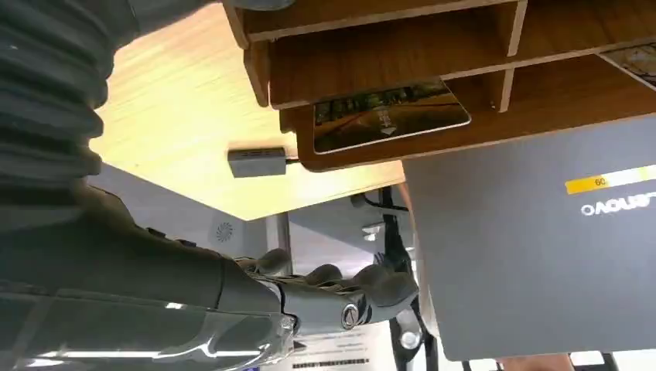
pixel (546, 52) distance to camera: 13.2 centimetres.
the card @ (390, 115) distance to camera: 12.6 centimetres.
range to pixel (640, 220): 29.1 centimetres.
estimated depth of pixel (588, 162): 30.9 centimetres.
distance from camera to pixel (418, 186): 35.7 centimetres.
extra depth of pixel (482, 159) over pixel (498, 59): 20.5 centimetres.
pixel (193, 185) camera range: 47.9 centimetres.
real distance the card @ (390, 115) to pixel (418, 186): 24.3 centimetres.
